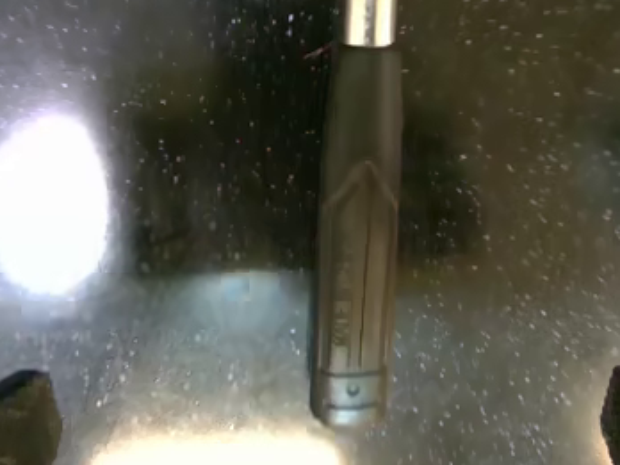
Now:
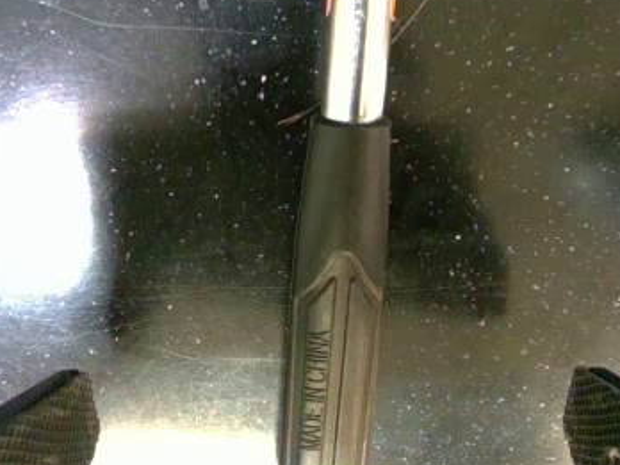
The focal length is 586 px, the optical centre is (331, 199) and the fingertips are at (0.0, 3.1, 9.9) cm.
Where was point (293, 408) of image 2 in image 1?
[323, 309]
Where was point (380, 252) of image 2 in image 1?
[395, 165]
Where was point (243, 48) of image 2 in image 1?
out of view
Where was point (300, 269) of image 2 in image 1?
[327, 183]
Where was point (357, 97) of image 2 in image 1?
[372, 23]
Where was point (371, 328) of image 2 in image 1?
[390, 233]
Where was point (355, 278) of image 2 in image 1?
[375, 185]
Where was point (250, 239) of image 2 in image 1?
[281, 163]
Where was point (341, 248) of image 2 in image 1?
[362, 158]
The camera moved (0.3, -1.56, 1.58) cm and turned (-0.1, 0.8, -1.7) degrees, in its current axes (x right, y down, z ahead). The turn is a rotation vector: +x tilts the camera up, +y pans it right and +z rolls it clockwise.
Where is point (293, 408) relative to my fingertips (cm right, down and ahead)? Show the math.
In image 1: (323, 309)
Lens distortion: small
Corrected for the turn = (323, 309) rotated by (0.1, -0.8, 1.7) degrees = (312, 308)
Parallax in y = 308 − 408 = -100 px
Pixels from centre = 308 − 199 = 109 px
Depth = (focal length × move down − pixels from centre × move ahead) ÷ parallax = (586 × (-1.56) − 109 × 1.58) ÷ (-100) = (-914.16 − 172.22) ÷ (-100) = -1086.38 ÷ (-100) = 10.9 cm
Right of the camera = (x − centre x) × depth ÷ focal length = (293 − 331) × 10.9 ÷ 586 = -0.7 cm
Down from the camera = (y − centre y) × depth ÷ focal length = (408 − 199) × 10.9 ÷ 586 = 3.9 cm
Offset = (right, down, depth) − fingertips = (-0.7, 3.9, 10.9) − (0.0, 3.1, 9.9) = (-0.7, 0.8, 1.0) cm
Would the fingertips close on that exact spot? maybe
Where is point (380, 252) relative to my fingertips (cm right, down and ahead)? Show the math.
In image 1: (395, 165)
Lens distortion: small
Corrected for the turn = (395, 165) rotated by (0.1, -0.8, 1.7) degrees = (388, 166)
Parallax in y = 166 − 252 = -86 px
Pixels from centre = 166 − 199 = -33 px
Depth = (focal length × move down − pixels from centre × move ahead) ÷ parallax = (586 × (-1.56) − (-33) × 1.58) ÷ (-86) = (-914.16 − (-52.14)) ÷ (-86) = -862.02 ÷ (-86) = 10.0 cm
Right of the camera = (x − centre x) × depth ÷ focal length = (380 − 331) × 10.0 ÷ 586 = 0.8 cm
Down from the camera = (y − centre y) × depth ÷ focal length = (252 − 199) × 10.0 ÷ 586 = 0.9 cm
Offset = (right, down, depth) − fingertips = (0.8, 0.9, 10.0) − (0.0, 3.1, 9.9) = (0.8, -2.2, 0.1) cm
Would the fingertips close on that exact spot? no
